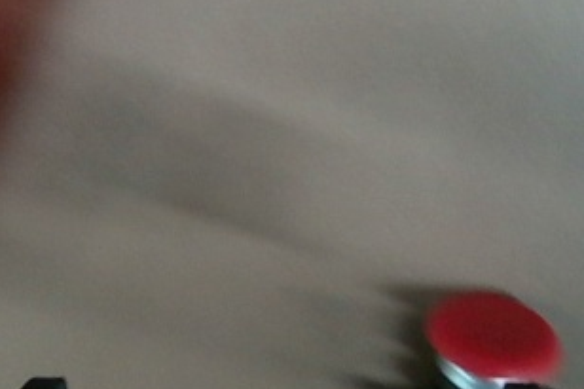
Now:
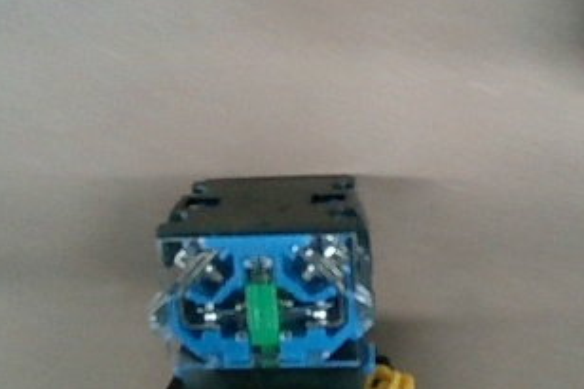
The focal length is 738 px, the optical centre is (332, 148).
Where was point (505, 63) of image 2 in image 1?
out of view
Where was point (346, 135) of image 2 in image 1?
out of view
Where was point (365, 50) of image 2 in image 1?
out of view
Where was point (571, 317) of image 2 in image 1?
out of view
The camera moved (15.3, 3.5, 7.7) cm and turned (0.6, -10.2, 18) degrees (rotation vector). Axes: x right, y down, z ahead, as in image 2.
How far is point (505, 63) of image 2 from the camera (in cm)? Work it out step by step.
Same point in image 1: out of view, so can't triangulate
Depth ≈ 13.5 cm
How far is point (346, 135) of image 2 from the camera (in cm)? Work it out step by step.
Same point in image 1: out of view, so can't triangulate
Depth ≈ 14.0 cm
